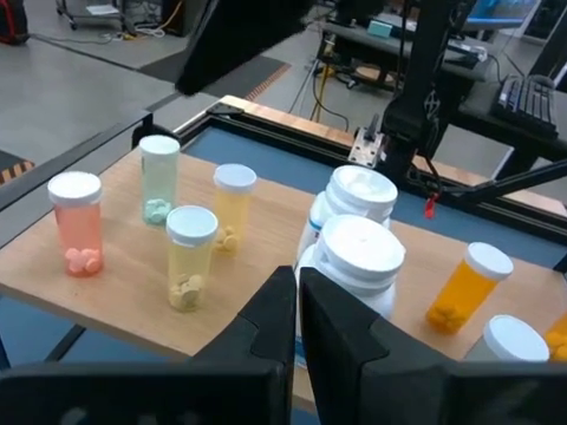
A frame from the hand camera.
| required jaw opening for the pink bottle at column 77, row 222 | 2 cm |
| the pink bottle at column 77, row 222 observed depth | 21 cm |
